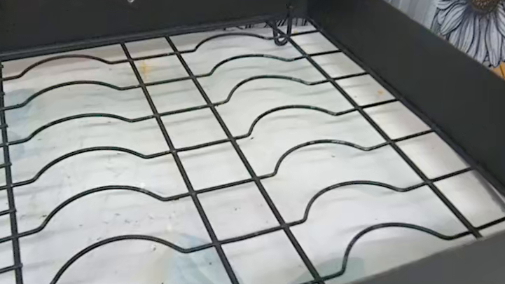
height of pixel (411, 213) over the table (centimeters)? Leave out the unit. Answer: 0
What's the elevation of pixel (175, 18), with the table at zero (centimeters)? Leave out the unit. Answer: 3
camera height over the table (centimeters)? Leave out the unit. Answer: 20
